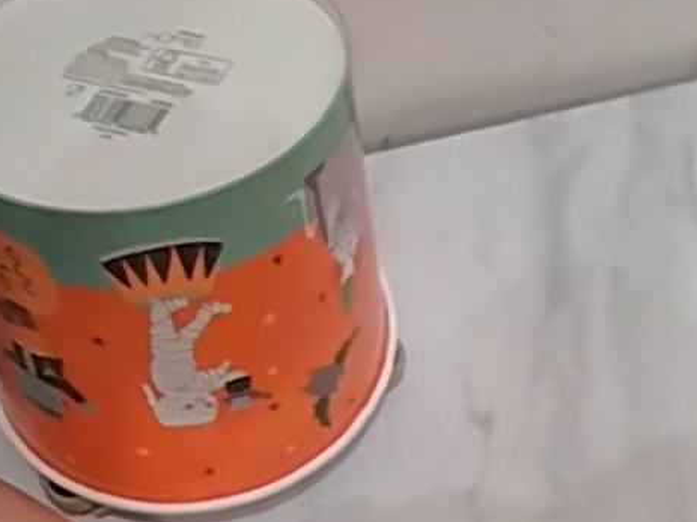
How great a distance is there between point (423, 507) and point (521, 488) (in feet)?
0.126

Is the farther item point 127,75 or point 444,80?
point 444,80

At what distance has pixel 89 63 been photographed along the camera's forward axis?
1.066 feet

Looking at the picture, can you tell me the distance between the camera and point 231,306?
0.980ft

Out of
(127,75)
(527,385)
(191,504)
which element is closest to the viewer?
(127,75)

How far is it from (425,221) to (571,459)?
0.118 meters

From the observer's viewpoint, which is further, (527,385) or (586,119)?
(586,119)

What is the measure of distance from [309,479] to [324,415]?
0.105 feet

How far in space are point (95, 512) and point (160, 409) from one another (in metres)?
0.076

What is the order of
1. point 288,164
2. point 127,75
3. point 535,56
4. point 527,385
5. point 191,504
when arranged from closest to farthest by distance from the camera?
point 288,164 → point 127,75 → point 191,504 → point 527,385 → point 535,56

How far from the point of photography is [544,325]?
423 mm

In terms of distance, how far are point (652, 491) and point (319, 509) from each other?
0.124m

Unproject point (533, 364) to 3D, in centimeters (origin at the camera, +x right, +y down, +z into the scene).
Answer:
(7.4, 4.2, 41.4)

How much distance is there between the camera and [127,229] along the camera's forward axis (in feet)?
0.891

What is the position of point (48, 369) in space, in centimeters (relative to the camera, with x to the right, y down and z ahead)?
(-9.7, 3.5, 32.0)

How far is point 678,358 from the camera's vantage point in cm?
41.6

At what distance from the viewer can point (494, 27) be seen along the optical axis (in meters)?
0.460

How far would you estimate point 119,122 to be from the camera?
0.307 m

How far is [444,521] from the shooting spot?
383 millimetres

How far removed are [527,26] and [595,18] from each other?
30 millimetres

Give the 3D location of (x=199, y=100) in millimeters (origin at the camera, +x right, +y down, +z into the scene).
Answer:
(-46, -50, 312)

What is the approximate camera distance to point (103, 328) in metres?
0.298
